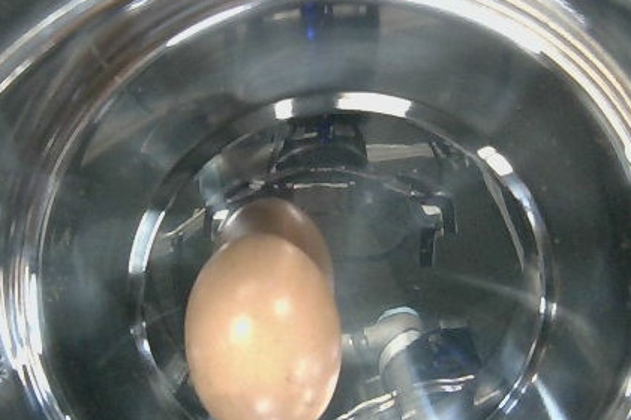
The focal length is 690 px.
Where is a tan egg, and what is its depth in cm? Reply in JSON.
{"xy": [263, 329], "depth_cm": 18.0}
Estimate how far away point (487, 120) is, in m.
0.205
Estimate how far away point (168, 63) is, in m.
0.190
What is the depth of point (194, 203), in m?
0.218
